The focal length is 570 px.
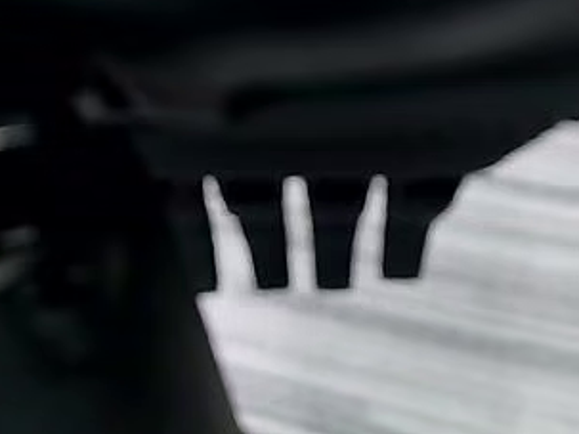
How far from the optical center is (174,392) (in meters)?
0.072

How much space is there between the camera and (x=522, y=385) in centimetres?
53.6

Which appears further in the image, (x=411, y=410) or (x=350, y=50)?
(x=411, y=410)

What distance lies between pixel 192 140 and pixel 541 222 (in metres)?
0.600

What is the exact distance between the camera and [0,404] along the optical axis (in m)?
0.062

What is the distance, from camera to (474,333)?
22.36 inches

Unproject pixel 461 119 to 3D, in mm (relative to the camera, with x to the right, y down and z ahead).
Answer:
(19, -11, 65)

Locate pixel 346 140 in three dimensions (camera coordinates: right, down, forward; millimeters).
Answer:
(7, -9, 69)

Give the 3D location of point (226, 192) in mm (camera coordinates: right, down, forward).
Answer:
(-11, -4, 100)

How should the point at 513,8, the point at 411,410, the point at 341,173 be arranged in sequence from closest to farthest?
the point at 513,8, the point at 341,173, the point at 411,410

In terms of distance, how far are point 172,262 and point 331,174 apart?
2.3 centimetres

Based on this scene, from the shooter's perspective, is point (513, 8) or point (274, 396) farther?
point (274, 396)

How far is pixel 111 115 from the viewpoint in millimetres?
65

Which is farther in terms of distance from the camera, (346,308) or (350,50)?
(346,308)

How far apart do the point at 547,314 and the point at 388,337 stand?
0.533 ft

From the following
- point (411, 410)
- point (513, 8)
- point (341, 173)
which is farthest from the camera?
point (411, 410)

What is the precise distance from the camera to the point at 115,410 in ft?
0.220

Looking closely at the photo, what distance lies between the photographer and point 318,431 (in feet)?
1.848

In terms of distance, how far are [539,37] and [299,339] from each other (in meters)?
0.575

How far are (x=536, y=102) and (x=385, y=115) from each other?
16mm

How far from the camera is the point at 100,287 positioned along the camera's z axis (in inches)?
2.57

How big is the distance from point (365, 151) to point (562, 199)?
604 millimetres

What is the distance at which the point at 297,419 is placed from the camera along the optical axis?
1.885ft
